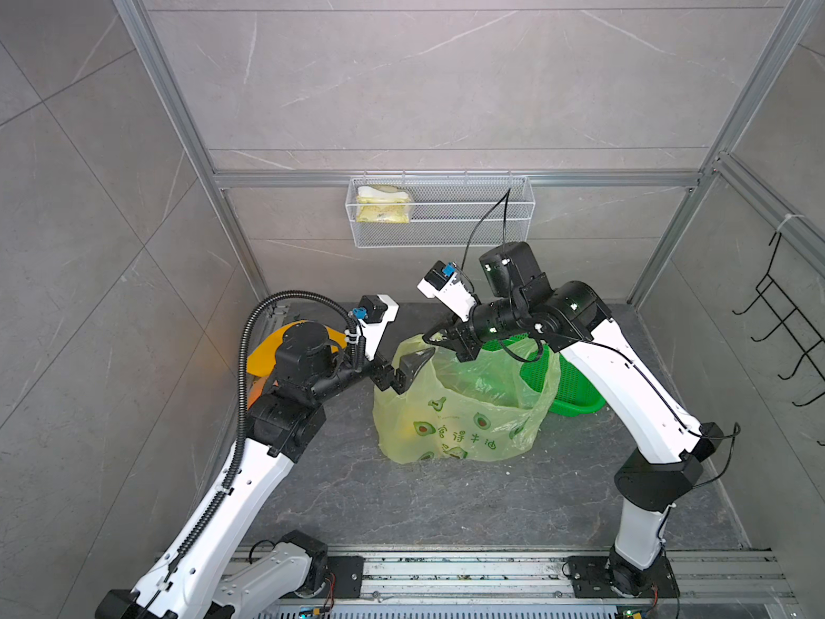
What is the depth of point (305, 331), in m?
0.49
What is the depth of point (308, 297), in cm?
48.0
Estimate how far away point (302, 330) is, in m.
0.49
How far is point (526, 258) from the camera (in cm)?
50.0
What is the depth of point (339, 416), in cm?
98.6
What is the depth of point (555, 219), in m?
1.04
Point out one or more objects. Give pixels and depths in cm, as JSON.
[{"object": "yellow packet in basket", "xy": [373, 208], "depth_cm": 88.2}]
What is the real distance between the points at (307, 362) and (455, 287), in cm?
23.6
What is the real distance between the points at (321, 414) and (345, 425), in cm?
48.0
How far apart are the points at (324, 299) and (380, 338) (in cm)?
9.9
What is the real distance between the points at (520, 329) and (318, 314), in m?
0.83
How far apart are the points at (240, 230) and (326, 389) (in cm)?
73.0
